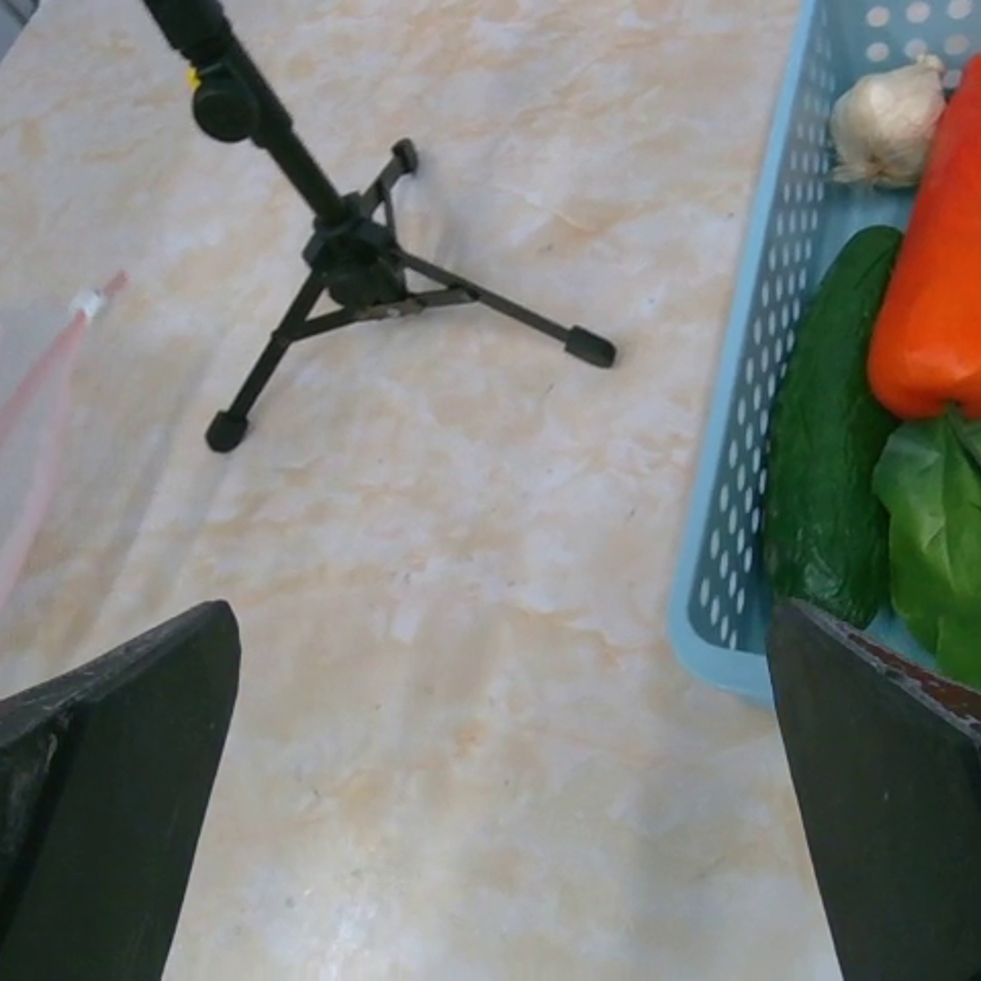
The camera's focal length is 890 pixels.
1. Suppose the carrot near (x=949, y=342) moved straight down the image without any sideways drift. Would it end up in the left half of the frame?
no
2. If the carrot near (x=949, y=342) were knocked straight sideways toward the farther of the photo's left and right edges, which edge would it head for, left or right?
left
